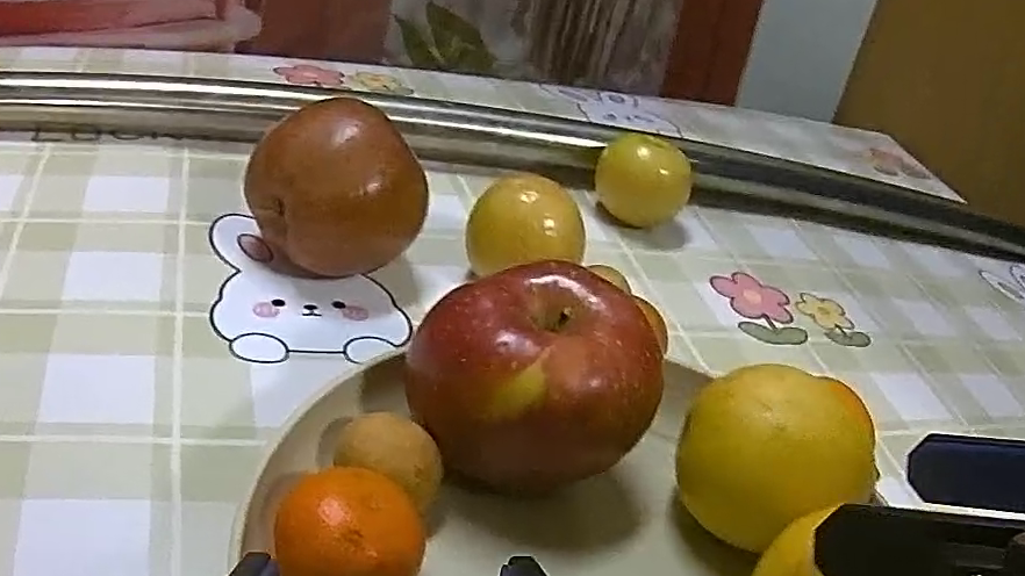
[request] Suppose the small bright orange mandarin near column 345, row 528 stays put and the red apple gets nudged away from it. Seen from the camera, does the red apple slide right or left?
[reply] right
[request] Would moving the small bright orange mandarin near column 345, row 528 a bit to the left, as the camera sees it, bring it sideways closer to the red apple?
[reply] no
